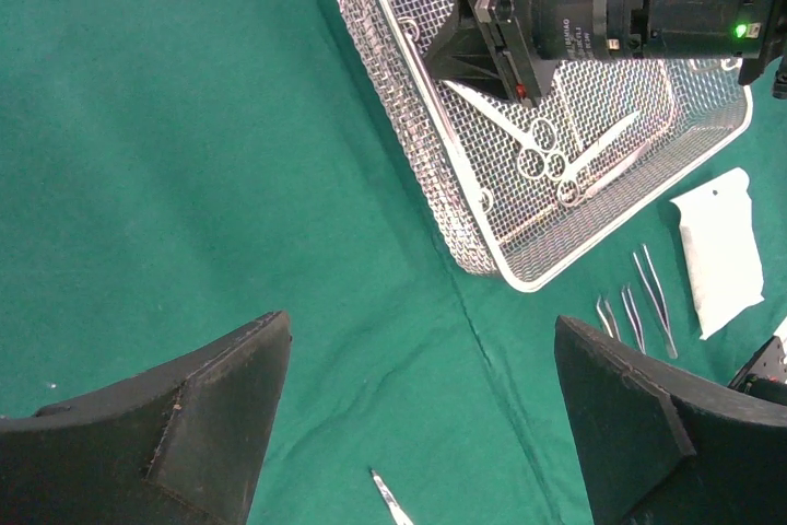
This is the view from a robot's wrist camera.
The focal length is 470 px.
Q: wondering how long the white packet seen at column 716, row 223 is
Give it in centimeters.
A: close to 15.3 centimeters
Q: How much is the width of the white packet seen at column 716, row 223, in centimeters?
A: I'd estimate 7.6 centimeters.
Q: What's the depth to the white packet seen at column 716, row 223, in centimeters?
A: It's 49.7 centimeters away.
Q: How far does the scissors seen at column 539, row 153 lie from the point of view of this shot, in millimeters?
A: Depth: 406 millimeters.
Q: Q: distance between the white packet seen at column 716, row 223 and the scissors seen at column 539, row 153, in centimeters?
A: roughly 23.5 centimeters
